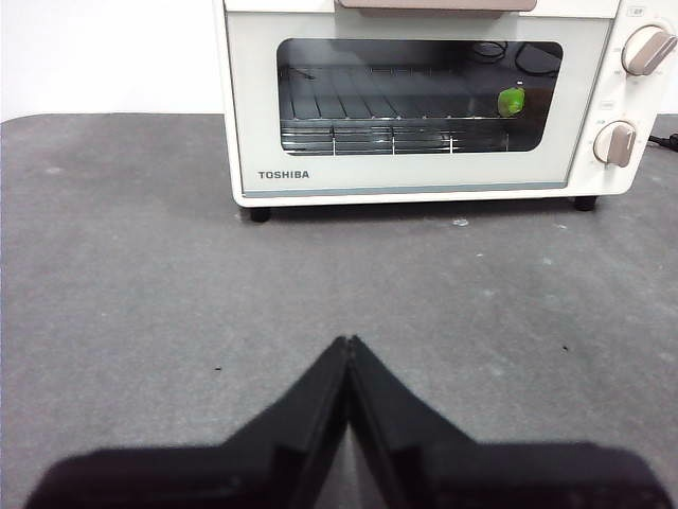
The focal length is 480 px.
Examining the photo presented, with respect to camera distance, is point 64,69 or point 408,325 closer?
point 408,325

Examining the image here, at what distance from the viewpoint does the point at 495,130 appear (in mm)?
410

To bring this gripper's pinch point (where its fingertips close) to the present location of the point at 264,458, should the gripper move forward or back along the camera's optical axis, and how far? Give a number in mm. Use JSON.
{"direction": "back", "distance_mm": 68}

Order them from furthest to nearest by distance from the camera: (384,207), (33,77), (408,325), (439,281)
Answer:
(33,77), (384,207), (439,281), (408,325)

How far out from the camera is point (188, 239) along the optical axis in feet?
1.359

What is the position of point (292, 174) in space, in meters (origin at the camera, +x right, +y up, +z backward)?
(-0.045, 0.068, -0.401)

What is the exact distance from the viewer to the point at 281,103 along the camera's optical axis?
36.9cm

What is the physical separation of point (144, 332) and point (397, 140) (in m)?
0.244

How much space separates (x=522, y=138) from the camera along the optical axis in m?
0.417

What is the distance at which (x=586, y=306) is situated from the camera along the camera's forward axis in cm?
34.9

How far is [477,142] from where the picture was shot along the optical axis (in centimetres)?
41.3

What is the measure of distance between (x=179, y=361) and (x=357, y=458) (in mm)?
209

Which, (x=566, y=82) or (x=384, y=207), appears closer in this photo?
(x=566, y=82)

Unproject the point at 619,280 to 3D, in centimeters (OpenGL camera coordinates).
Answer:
(21.2, -2.0, -37.7)

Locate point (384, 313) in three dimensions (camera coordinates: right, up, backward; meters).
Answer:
(0.026, -0.041, -0.337)

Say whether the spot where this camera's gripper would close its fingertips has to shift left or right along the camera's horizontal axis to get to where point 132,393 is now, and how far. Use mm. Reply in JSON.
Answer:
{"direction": "left", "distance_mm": 122}

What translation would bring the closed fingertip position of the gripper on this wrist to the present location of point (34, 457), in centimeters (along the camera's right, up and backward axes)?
(-15.5, -7.0, -11.4)

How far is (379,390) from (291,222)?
356 millimetres

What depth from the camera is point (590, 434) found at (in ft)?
0.845

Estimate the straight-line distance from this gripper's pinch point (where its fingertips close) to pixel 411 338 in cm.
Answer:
19.9

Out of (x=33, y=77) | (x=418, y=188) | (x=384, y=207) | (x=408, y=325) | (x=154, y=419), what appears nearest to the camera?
(x=154, y=419)

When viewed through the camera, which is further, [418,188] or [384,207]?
[384,207]

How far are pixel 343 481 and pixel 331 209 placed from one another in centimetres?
28.0

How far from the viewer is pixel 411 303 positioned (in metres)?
0.347

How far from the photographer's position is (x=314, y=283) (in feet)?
1.194

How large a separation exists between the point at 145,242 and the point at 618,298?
37.6 centimetres

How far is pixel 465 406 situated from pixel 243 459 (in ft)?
0.779
